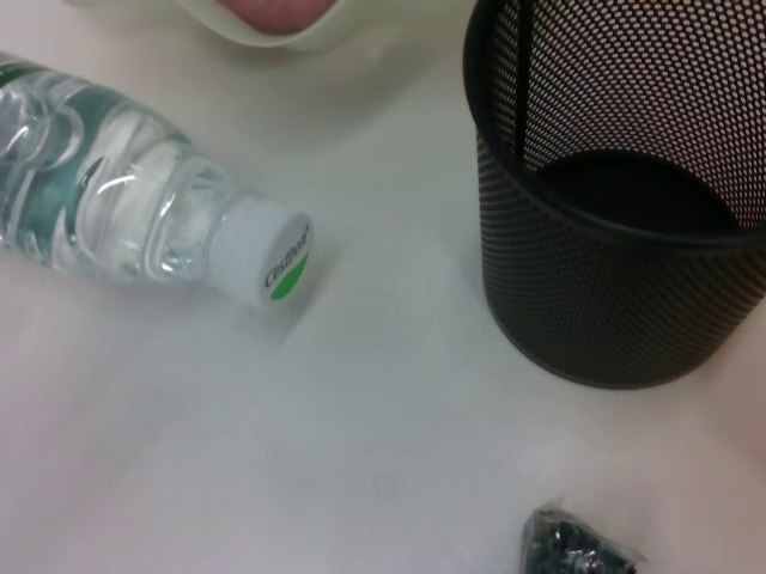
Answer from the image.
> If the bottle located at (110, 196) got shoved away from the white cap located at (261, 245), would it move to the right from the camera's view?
No.
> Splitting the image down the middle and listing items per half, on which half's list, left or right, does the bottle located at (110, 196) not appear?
Right.
